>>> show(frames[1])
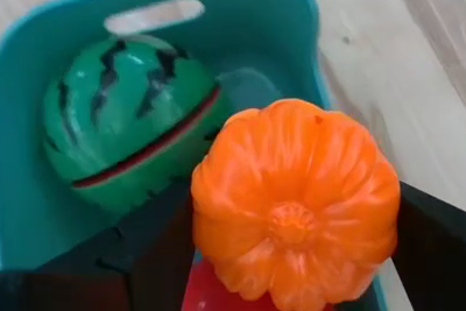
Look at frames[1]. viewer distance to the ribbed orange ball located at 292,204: 8.5 cm
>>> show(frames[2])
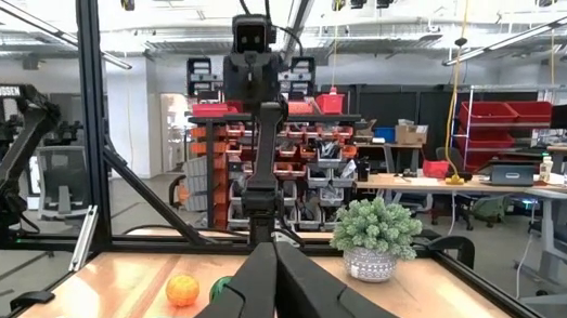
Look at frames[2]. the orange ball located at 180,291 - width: 4.9 cm
